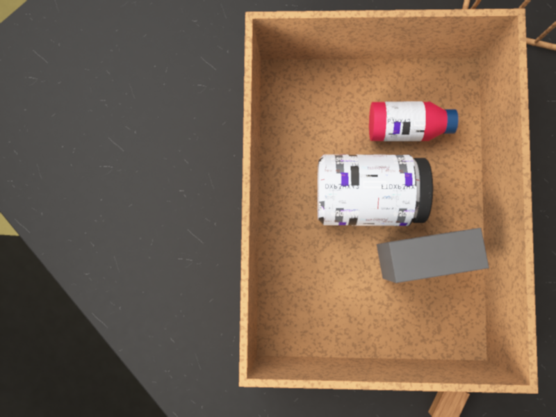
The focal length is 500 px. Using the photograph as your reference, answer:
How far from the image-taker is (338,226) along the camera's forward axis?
2.104ft

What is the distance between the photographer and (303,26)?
1.856ft

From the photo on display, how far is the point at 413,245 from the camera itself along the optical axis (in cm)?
54.2

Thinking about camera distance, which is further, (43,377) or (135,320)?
(43,377)

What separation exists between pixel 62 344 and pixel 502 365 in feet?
2.958

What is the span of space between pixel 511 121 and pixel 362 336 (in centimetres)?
30.7

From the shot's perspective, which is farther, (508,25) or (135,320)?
(135,320)

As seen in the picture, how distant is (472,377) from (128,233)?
1.460 feet

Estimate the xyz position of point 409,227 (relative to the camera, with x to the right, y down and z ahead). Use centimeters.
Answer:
(16.6, 2.4, 63.7)

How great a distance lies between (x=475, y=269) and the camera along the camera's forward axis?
21.15 inches

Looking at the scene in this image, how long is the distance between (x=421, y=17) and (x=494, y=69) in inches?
4.92

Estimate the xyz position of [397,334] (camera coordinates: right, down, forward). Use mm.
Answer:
(149, 158, 626)

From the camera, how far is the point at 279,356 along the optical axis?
0.630 meters

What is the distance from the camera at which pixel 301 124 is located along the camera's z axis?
0.655 meters

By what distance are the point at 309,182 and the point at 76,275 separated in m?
0.328

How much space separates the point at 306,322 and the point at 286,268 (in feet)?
0.238

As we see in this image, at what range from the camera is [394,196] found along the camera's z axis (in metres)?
0.559

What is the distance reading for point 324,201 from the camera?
0.564m

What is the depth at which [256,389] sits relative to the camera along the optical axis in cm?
63.1

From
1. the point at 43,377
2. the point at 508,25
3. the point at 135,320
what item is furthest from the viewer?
the point at 43,377

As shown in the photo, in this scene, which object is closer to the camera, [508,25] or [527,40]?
[508,25]

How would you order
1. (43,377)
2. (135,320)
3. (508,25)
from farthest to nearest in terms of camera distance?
1. (43,377)
2. (135,320)
3. (508,25)

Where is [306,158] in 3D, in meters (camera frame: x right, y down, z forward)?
(0.037, -0.065, 0.651)
